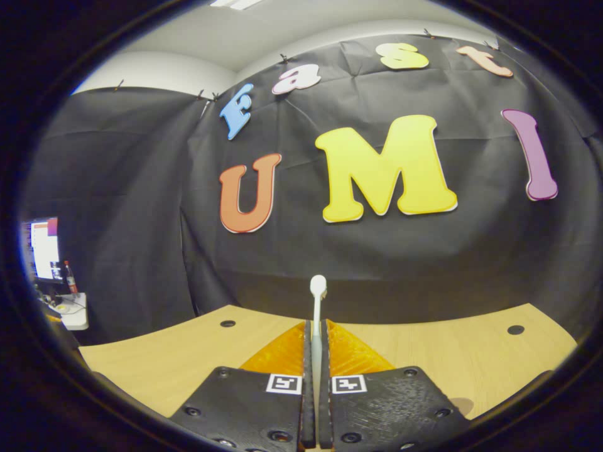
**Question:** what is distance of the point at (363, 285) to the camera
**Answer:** approx. 49.6 cm

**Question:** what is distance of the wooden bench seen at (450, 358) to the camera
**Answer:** approx. 23.9 cm

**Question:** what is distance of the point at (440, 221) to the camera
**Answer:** approx. 40.8 cm

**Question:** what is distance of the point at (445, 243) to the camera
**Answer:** approx. 39.6 cm

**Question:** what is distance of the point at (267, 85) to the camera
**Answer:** approx. 76.9 cm

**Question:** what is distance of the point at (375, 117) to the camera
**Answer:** approx. 50.4 cm

